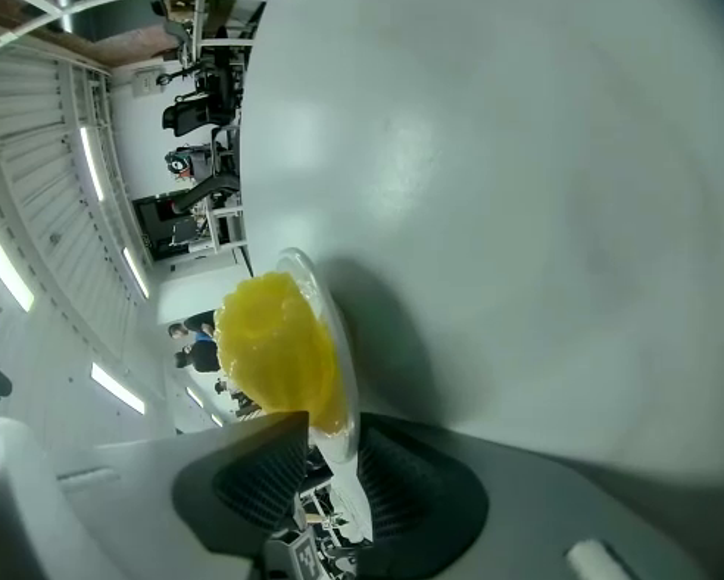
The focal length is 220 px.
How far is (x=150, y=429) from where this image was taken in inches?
83.50

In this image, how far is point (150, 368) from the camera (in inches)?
114.39

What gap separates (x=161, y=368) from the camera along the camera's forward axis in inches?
131.96

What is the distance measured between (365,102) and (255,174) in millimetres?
163

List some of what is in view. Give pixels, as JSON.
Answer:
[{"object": "corn", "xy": [272, 345]}]

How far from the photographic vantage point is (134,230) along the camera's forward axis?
3344 mm

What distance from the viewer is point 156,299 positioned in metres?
3.59

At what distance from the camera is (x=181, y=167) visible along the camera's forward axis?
1.99 metres

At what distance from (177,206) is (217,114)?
4.062 ft

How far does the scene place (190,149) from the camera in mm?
1940

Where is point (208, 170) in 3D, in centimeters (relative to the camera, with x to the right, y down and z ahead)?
(-172.0, -143.0, 206.4)

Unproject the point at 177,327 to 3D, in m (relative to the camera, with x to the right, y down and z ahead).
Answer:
(-2.275, 0.433, 2.182)

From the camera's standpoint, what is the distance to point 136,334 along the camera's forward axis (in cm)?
280.5
